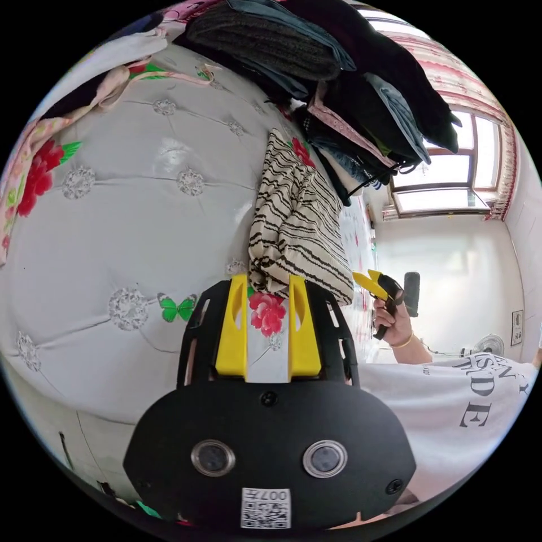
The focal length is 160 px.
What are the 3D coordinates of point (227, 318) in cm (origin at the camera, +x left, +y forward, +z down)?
(2.5, 8.1, 2.3)

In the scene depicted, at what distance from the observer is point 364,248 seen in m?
1.10

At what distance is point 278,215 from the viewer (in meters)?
0.22

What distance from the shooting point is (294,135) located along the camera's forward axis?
1.098 feet

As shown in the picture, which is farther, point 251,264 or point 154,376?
point 251,264

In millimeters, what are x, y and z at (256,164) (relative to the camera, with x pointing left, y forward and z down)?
(27, 212, -173)

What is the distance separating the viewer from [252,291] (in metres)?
0.20

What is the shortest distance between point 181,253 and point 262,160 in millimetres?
208

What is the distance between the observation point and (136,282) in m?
0.10

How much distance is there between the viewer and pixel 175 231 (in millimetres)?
126

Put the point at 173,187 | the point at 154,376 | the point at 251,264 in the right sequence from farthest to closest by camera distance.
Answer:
1. the point at 251,264
2. the point at 173,187
3. the point at 154,376

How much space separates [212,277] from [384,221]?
8.828ft

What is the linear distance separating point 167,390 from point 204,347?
9.9cm

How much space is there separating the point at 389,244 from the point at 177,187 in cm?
263.2

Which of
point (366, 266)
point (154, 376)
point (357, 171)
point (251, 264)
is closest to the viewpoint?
point (154, 376)

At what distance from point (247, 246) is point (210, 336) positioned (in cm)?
13.9

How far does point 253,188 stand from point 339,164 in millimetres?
445

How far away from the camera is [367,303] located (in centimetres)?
117.4

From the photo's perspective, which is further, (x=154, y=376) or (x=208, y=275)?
(x=208, y=275)

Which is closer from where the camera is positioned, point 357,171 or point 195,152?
point 195,152

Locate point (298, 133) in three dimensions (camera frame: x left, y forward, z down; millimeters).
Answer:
(-74, 355, -418)

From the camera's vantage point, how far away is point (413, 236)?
5.679 ft

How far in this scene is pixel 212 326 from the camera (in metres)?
0.08
